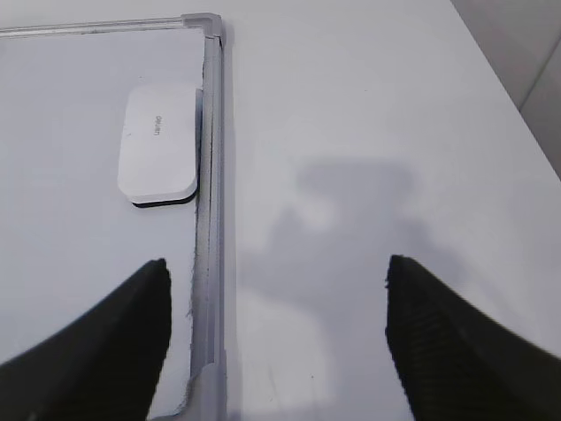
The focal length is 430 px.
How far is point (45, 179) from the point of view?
1.262 ft

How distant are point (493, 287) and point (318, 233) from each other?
0.136m

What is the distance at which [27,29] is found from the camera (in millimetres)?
514

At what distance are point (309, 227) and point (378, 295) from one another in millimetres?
77

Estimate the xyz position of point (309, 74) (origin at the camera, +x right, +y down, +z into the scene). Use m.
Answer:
(0.031, -0.148, 0.468)

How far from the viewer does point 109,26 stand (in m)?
0.513

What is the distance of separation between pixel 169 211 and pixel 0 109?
0.226 meters

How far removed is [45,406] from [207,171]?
1.094 ft

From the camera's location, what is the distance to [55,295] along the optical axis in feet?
1.060

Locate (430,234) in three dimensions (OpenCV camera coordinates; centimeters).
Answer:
(12.2, 2.0, 35.5)

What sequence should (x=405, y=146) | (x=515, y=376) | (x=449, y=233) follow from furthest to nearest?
1. (x=405, y=146)
2. (x=449, y=233)
3. (x=515, y=376)

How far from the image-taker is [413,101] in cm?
44.3

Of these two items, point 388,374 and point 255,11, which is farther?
point 255,11

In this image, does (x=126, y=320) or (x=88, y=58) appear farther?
(x=88, y=58)

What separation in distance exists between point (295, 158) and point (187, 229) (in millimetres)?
120

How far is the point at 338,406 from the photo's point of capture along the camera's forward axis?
28.6cm

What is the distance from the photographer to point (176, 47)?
19.31 inches

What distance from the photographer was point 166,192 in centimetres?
35.1

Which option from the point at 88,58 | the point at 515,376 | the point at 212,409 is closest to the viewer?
the point at 515,376

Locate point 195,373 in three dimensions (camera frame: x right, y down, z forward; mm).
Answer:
(-54, 104, 283)

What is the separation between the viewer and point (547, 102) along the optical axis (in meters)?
0.501

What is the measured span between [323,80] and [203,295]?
0.878 feet

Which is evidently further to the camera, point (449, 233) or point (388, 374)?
point (449, 233)
